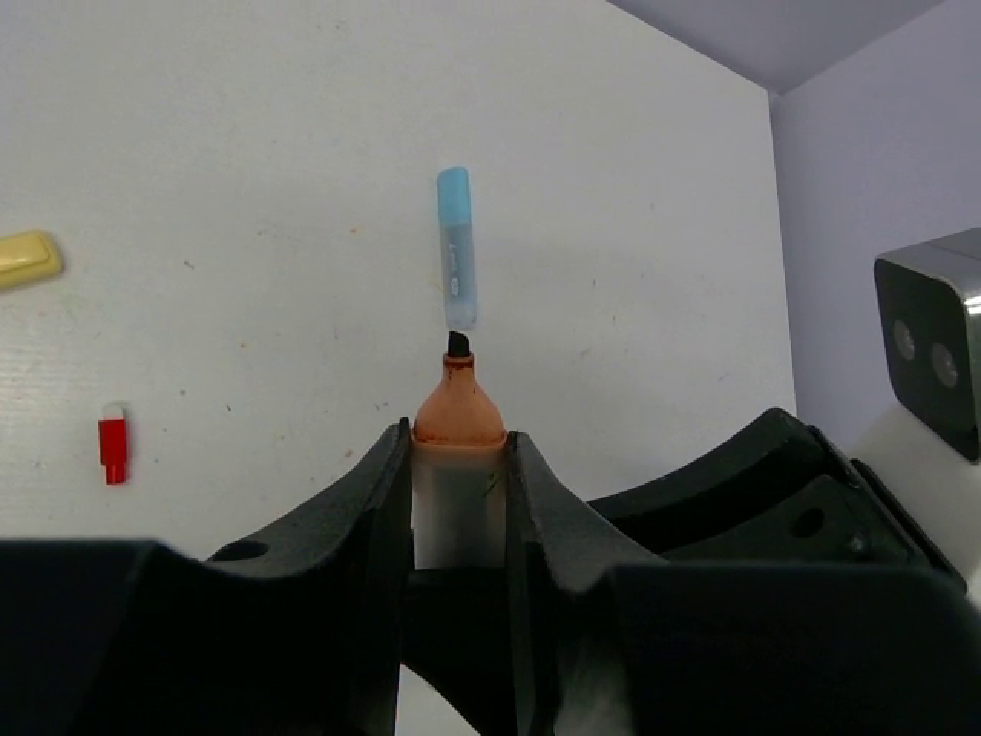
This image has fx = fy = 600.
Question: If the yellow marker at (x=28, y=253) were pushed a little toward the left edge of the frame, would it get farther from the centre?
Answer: yes

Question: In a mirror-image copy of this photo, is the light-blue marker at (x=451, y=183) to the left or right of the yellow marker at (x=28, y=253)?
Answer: left

